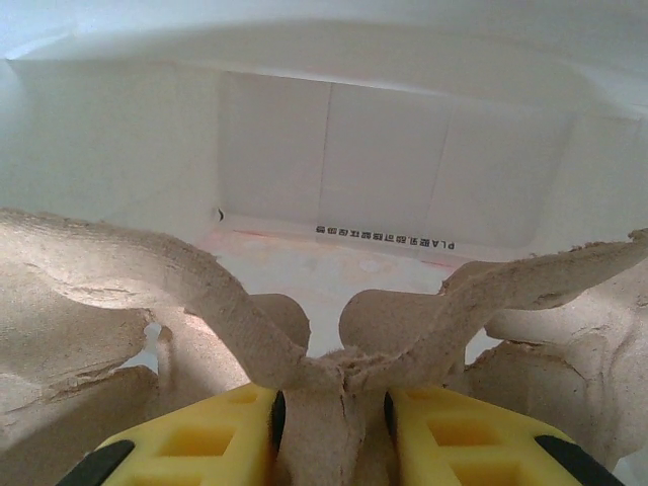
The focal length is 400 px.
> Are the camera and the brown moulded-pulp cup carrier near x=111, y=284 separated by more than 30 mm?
Yes.
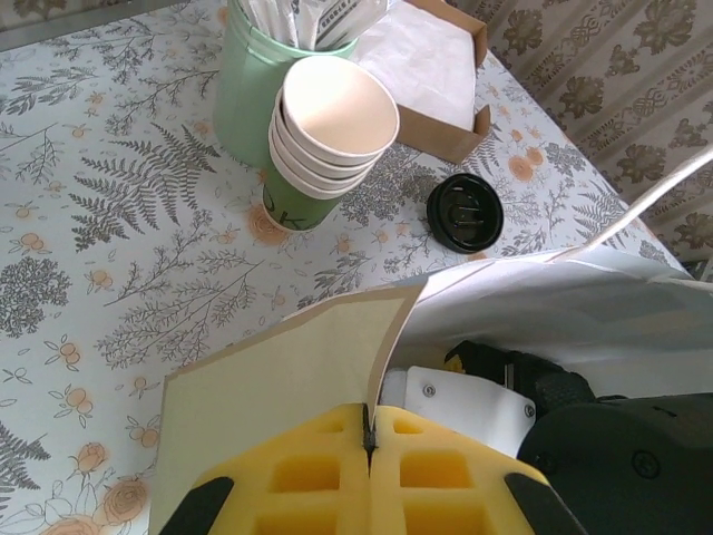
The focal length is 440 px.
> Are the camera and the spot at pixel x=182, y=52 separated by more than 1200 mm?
No.
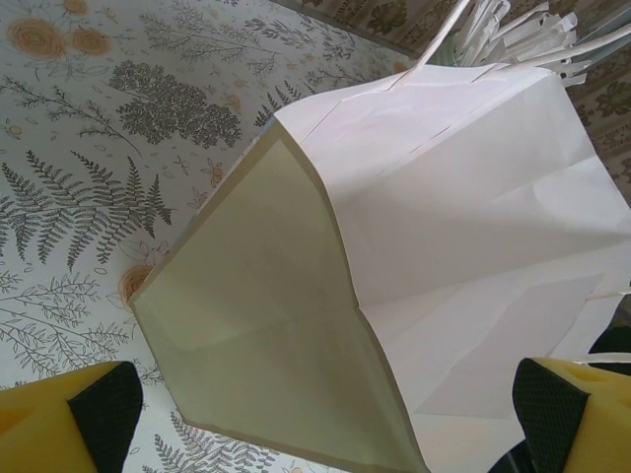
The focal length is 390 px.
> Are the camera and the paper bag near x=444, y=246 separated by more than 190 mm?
Yes.
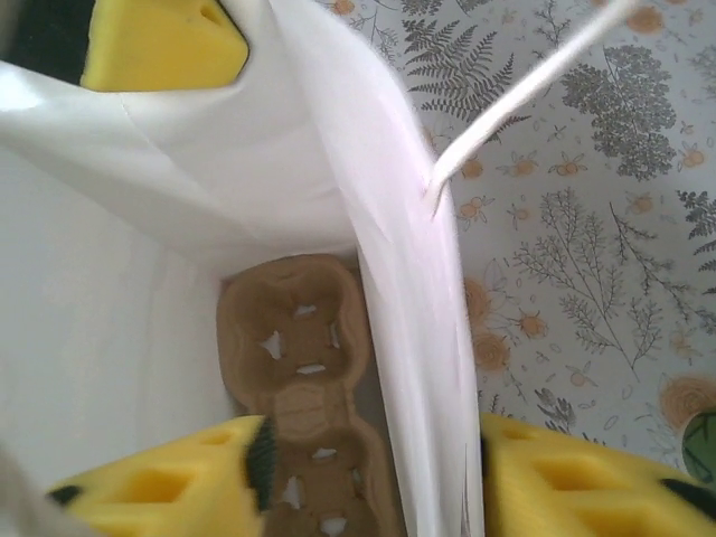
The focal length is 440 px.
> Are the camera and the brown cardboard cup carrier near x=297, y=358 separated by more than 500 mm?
No.
